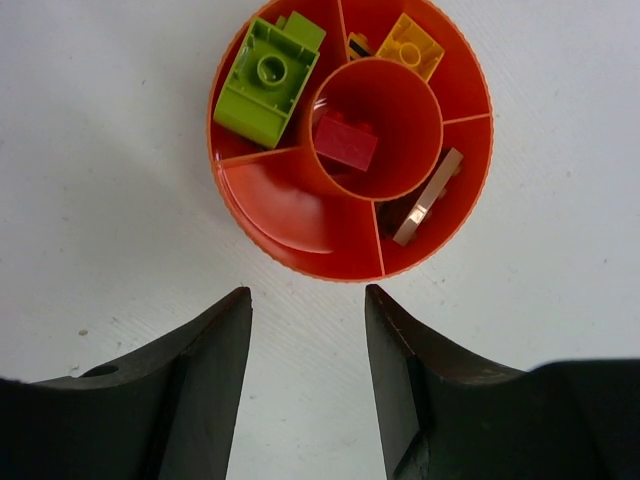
(1) In this picture, how far from the camera is point (371,272)?
A: 0.212 metres B: 0.110 metres C: 0.030 metres D: 0.057 metres
Solution: A
(2) Could you estimate how far point (618,143) is from the camera?
A: 0.185 metres B: 0.346 metres
Solution: B
(3) Camera distance of point (16,290)?
A: 0.258 metres B: 0.840 metres C: 0.466 metres
Solution: A
(4) Need depth of point (520,280) from the camera.
A: 0.344 metres B: 0.598 metres
Solution: A
(5) which of point (243,127) and point (166,281) does the camera see from farther away
A: point (166,281) B: point (243,127)
Solution: A
(6) what is distance of point (335,380) to the camera
A: 0.319 metres B: 0.106 metres C: 0.184 metres
Solution: A
